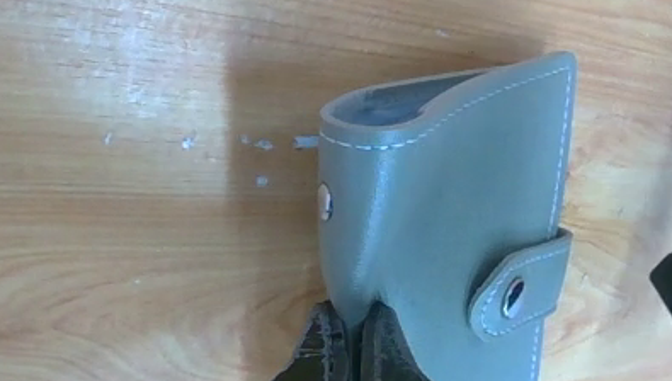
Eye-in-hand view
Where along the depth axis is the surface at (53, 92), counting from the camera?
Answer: It's roughly 124 millimetres from the lens.
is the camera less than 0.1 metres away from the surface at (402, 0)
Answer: no
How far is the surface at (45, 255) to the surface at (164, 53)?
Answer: Close to 42 millimetres.
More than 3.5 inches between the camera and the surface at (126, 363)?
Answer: yes
